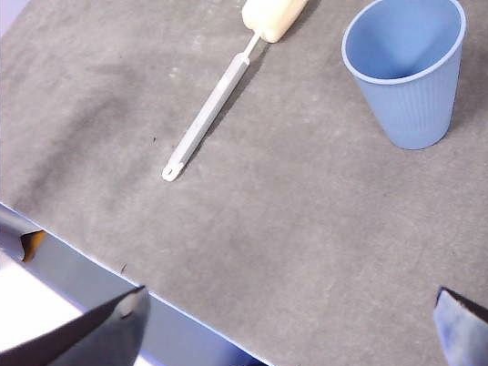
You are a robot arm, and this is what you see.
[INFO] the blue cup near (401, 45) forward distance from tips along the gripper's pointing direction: 23.6 cm
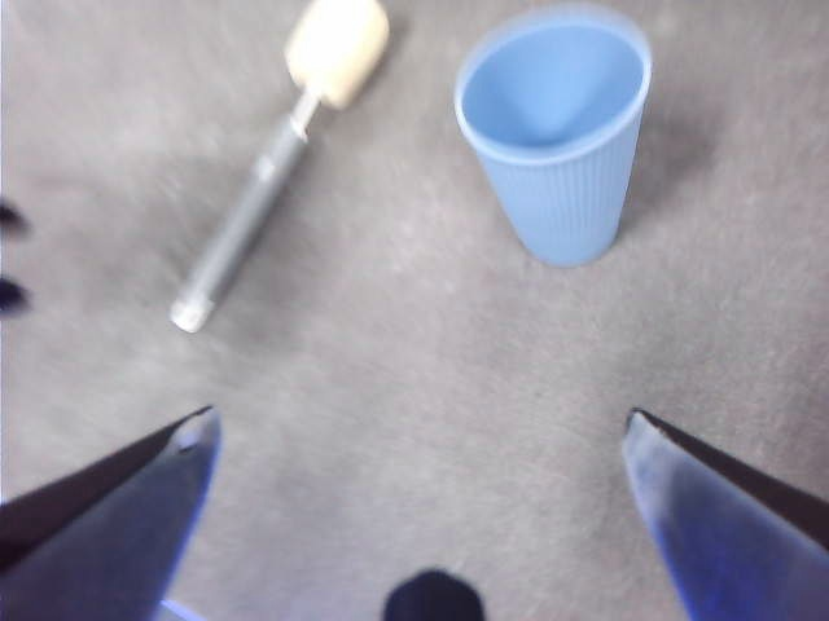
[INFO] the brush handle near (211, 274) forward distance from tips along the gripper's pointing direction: 25.7 cm
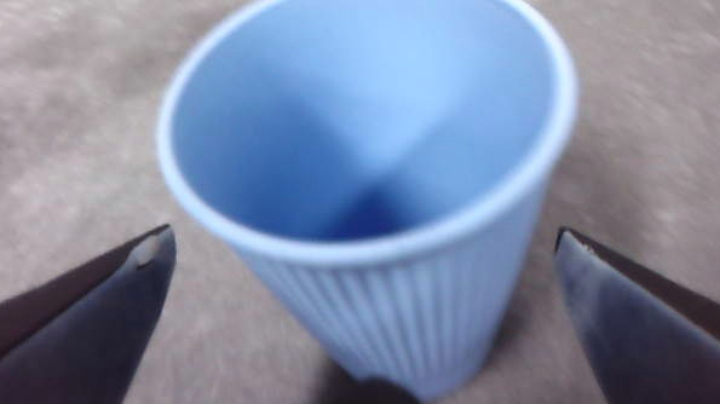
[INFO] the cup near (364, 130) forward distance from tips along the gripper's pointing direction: 3.0 cm
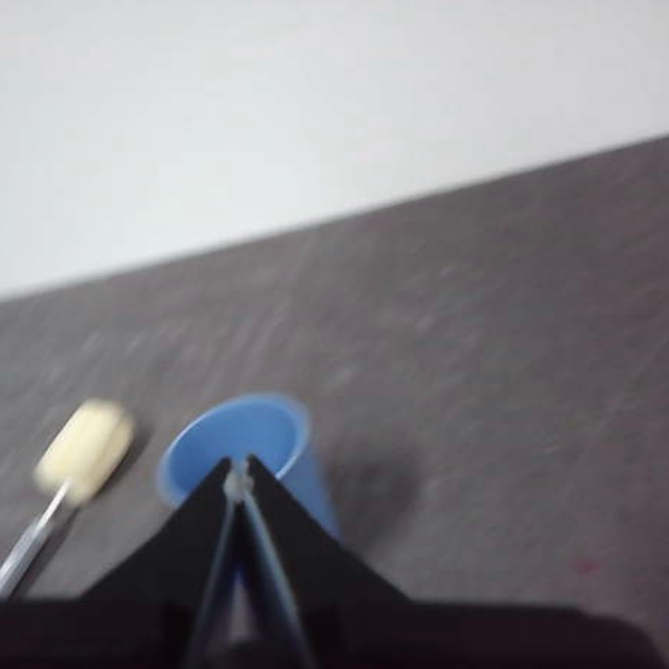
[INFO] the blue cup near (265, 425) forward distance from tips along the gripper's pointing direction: 21.8 cm
